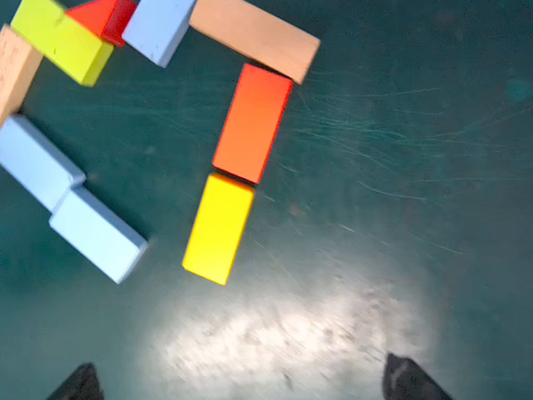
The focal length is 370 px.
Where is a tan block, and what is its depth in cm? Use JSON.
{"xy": [12, 64], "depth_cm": 24.0}
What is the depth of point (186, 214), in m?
0.24
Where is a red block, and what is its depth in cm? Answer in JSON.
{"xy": [106, 14], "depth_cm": 21.8}
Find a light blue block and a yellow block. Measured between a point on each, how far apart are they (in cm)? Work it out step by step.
Light blue block: at (156, 28), depth: about 21.9 cm
Yellow block: at (225, 204), depth: about 22.4 cm
Gap across the image: about 10.7 cm
Depth gap = 22.4 - 21.9 = 0.5 cm
Total distance = sqrt(gap across the image^2 + depth gap^2) = sqrt(10.7^2 + 0.5^2) = 10.7 cm
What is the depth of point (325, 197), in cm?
22.7
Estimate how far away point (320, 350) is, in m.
0.24
